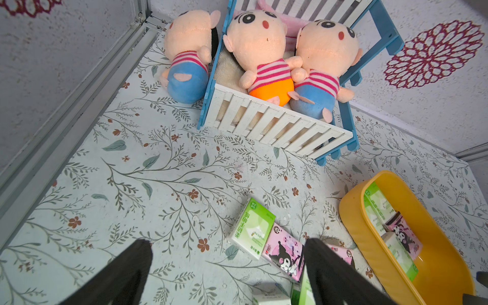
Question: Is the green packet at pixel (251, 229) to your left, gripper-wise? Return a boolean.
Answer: False

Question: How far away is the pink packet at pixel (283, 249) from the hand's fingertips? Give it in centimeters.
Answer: 22.1 cm

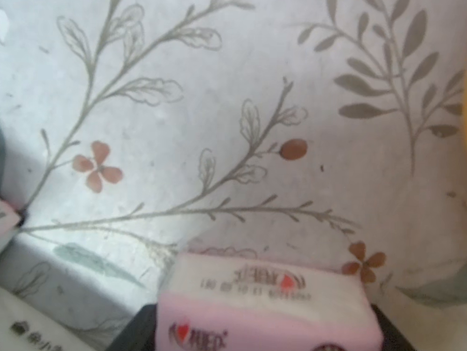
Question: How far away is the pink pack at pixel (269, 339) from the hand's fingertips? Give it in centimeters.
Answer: 2.5 cm

